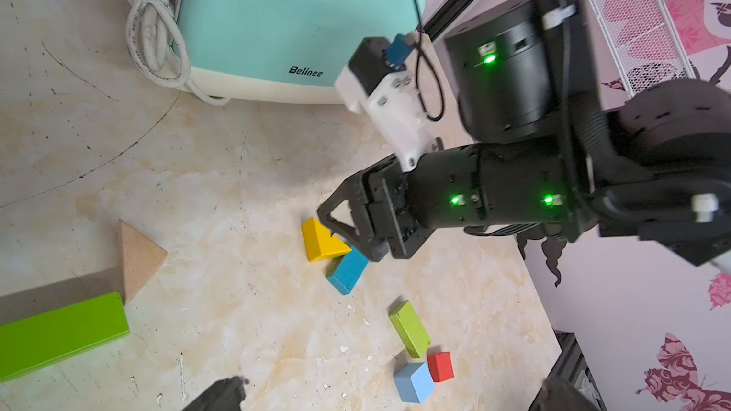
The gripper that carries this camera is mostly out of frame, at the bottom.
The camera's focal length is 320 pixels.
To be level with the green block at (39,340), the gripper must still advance 77 millimetres.
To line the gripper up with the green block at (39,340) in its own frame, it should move 207 millimetres to the left and 61 millimetres down.
